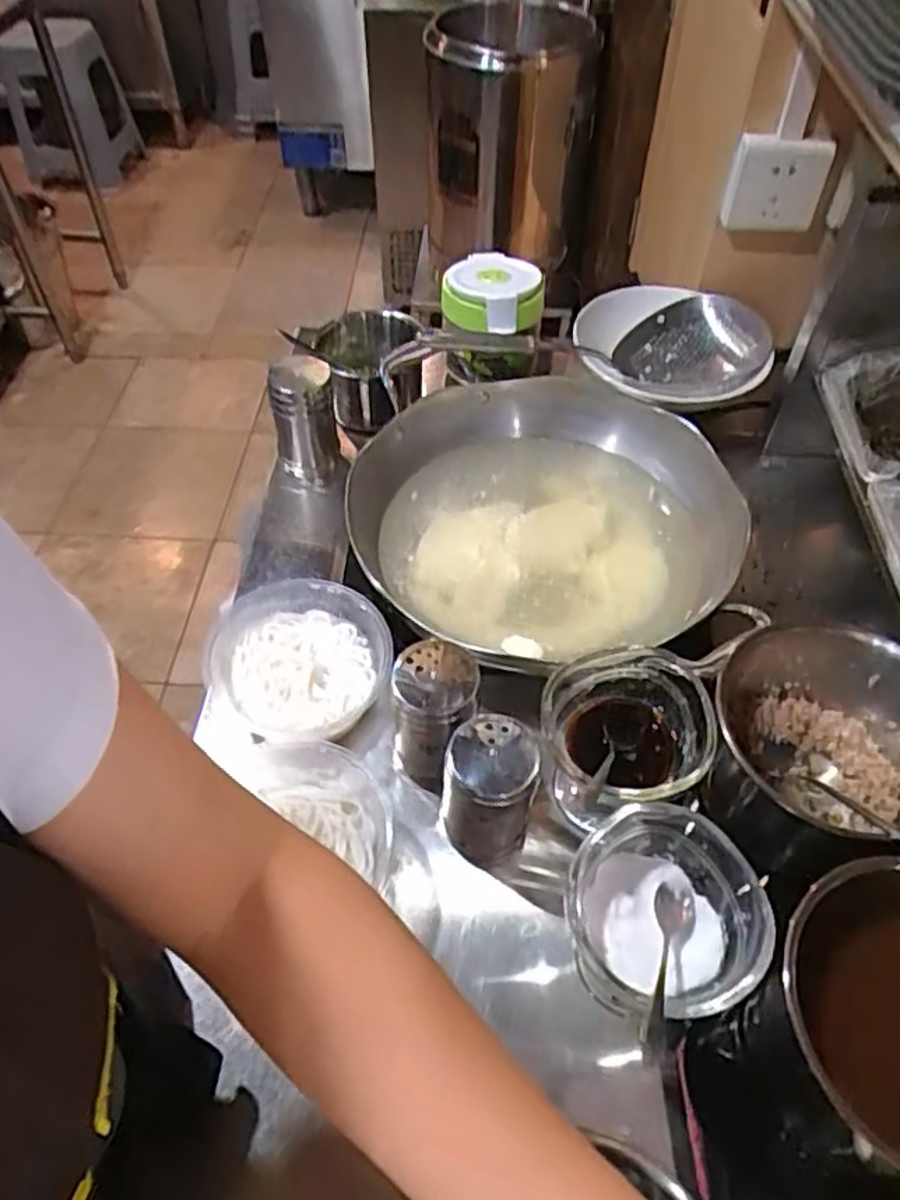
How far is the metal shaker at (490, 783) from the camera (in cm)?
56.2
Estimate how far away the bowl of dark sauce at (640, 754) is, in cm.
55.4
